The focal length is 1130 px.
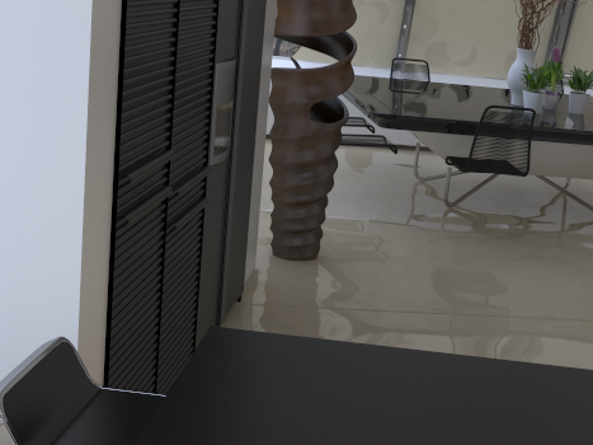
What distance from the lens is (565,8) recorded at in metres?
10.9

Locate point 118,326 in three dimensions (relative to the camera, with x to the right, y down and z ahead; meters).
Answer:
(-0.53, 0.31, 3.44)

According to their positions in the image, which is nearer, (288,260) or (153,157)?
(153,157)

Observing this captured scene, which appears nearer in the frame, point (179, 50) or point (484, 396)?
point (484, 396)

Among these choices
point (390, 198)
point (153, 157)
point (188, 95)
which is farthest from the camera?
point (390, 198)

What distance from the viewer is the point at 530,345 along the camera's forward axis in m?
5.34

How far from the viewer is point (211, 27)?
14.1 ft

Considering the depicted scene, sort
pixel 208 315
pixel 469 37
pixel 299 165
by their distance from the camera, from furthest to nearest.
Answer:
pixel 469 37 > pixel 299 165 > pixel 208 315

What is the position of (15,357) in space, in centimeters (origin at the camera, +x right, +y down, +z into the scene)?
(-76, 37, 312)

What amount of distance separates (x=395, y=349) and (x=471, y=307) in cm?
347

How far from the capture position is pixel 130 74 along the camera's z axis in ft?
10.8

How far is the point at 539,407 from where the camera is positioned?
2.21 metres

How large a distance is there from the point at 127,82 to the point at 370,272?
3.33 m

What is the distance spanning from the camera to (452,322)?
5.59m

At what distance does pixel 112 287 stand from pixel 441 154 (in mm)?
4988

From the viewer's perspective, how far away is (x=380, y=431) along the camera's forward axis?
204 centimetres

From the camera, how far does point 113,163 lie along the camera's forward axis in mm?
3226

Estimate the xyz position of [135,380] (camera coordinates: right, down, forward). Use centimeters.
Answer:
(-53, 52, 375)

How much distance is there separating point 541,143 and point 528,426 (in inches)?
235

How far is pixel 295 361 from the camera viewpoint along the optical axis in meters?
2.36

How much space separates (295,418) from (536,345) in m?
3.49

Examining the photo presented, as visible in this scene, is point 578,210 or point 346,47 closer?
point 346,47

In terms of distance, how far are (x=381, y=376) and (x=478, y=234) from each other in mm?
5381
